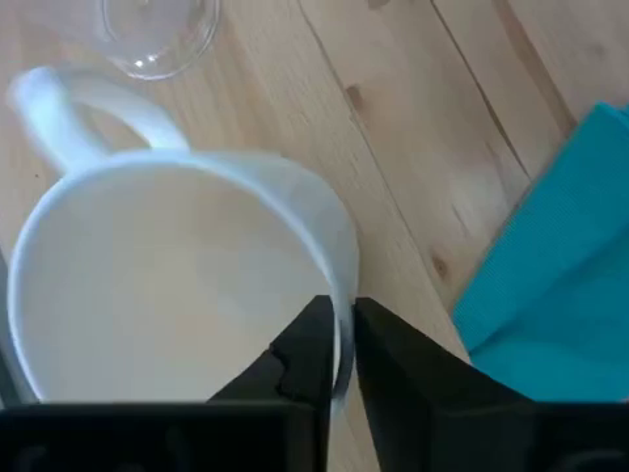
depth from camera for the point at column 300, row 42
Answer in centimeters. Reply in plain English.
18.9 cm.
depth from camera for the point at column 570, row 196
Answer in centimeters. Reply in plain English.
28.3 cm.
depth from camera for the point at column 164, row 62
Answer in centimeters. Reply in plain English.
20.1 cm.
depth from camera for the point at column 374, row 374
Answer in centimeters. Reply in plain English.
8.2 cm.
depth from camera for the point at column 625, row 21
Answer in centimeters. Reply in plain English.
29.3 cm.
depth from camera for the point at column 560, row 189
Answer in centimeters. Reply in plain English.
28.6 cm.
